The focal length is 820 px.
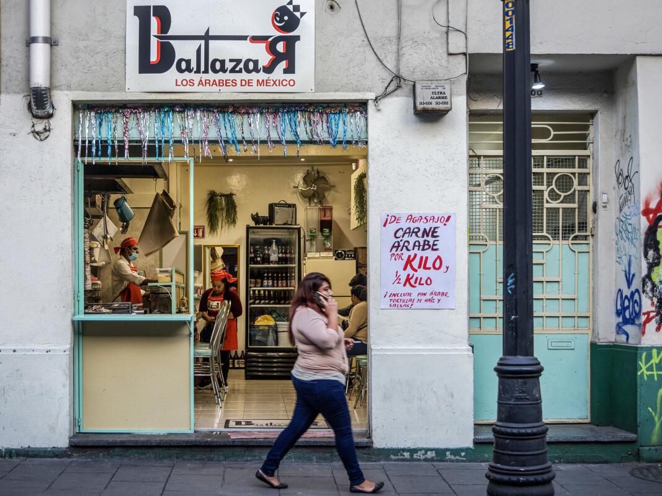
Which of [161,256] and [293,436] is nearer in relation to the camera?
[293,436]

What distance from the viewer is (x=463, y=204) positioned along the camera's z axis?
8.35 metres

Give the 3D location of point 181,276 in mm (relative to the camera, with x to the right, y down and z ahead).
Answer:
(-1598, 308, 8797)

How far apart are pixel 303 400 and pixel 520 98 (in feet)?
9.89

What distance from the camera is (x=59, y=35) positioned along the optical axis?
8192mm

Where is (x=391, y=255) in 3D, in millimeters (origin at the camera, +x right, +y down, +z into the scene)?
(605, 72, 8303)

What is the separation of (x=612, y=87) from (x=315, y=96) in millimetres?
3368

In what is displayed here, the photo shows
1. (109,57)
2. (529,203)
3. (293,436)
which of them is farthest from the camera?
(109,57)

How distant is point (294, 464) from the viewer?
8.06 metres

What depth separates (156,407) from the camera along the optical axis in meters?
8.38

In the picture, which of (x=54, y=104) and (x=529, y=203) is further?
(x=54, y=104)

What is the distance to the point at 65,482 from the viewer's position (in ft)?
23.7

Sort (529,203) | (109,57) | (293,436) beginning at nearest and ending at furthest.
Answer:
1. (529,203)
2. (293,436)
3. (109,57)

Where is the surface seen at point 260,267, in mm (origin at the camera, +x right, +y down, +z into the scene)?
(-1215, 339, 14277)

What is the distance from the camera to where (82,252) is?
331 inches

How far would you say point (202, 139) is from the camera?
8.42 meters

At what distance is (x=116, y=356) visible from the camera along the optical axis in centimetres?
840

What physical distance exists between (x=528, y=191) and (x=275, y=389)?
7.08 meters

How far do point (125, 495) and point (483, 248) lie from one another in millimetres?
4523

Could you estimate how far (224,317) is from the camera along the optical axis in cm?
1137

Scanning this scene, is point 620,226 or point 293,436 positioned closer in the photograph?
point 293,436

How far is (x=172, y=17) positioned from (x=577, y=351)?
18.3ft

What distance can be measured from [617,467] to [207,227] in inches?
355
